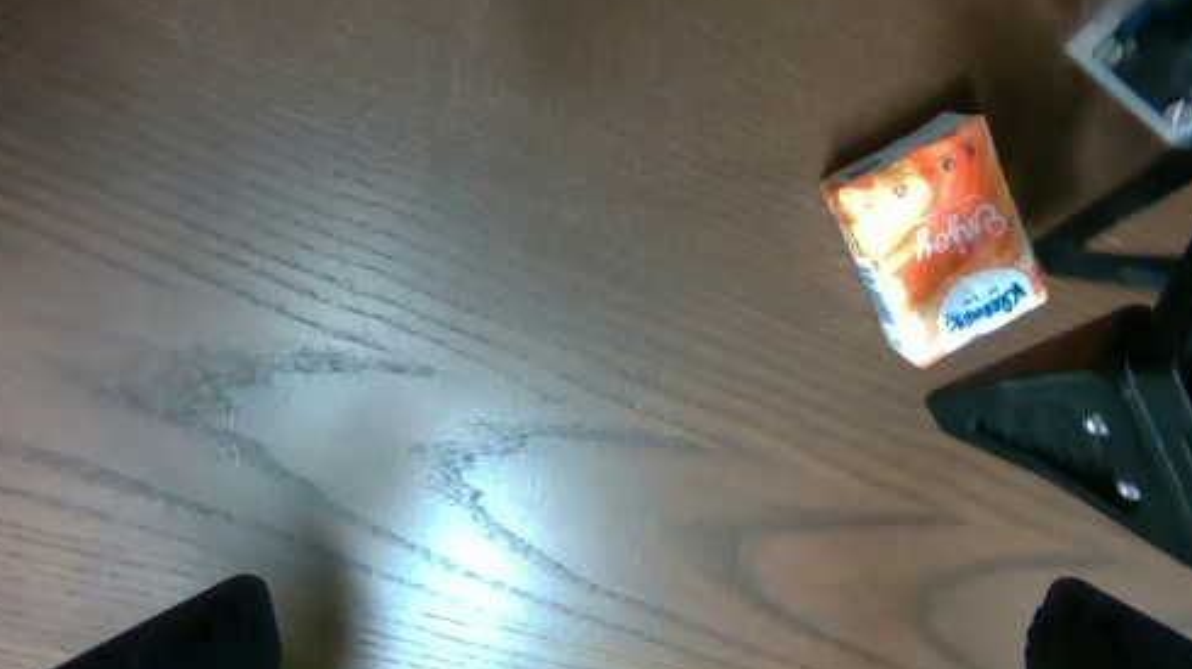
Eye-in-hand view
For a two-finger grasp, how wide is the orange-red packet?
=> 5.5 centimeters
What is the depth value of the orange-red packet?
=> 26.0 centimeters
